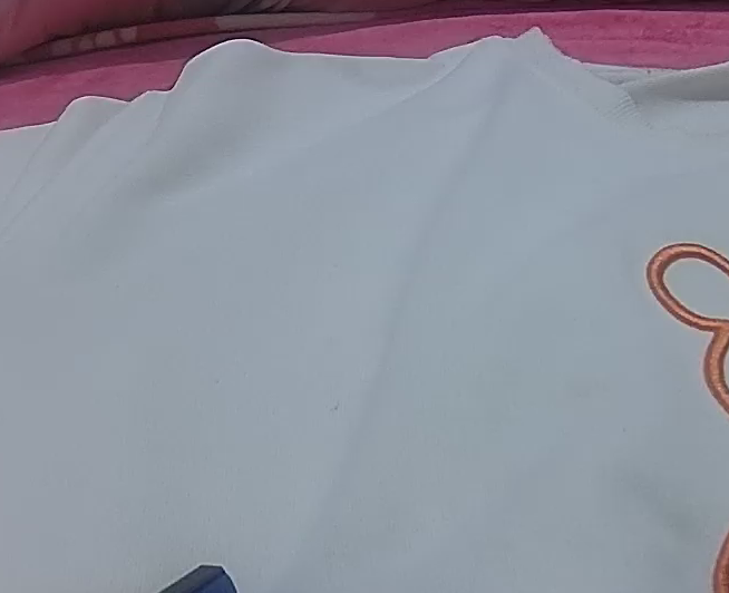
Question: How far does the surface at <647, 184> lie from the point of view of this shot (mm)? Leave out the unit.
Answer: 264

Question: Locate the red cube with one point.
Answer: can't see any red cube

